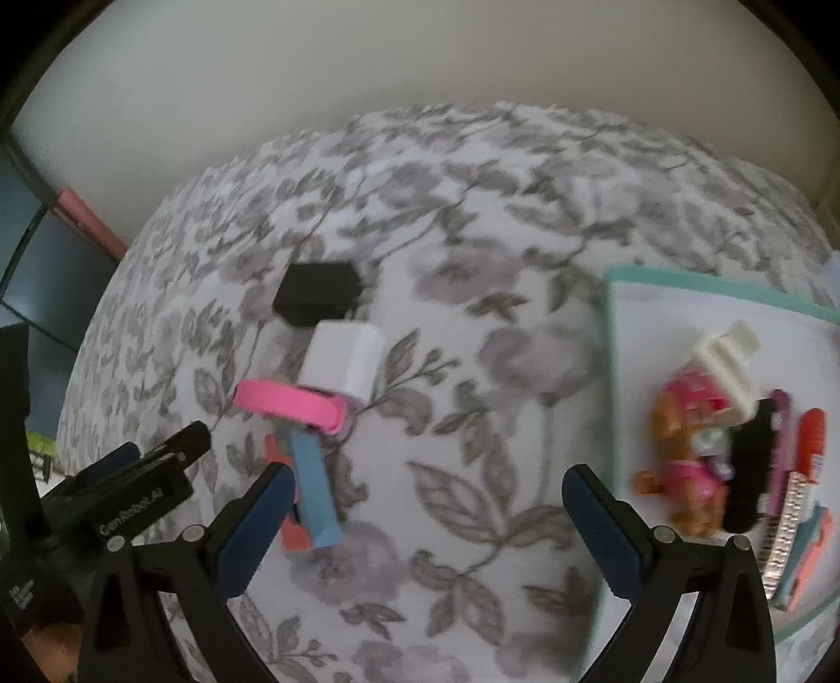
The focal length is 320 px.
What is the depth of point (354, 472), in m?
0.17
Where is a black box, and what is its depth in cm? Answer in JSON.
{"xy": [318, 295], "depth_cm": 19.4}
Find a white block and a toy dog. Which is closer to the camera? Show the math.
White block: at (344, 363), depth: about 17.0 cm
Toy dog: at (687, 463), depth: about 10.8 cm
Comparison: 10.8 < 17.0
Answer: toy dog
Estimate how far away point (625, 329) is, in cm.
16.2
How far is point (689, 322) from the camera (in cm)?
15.1
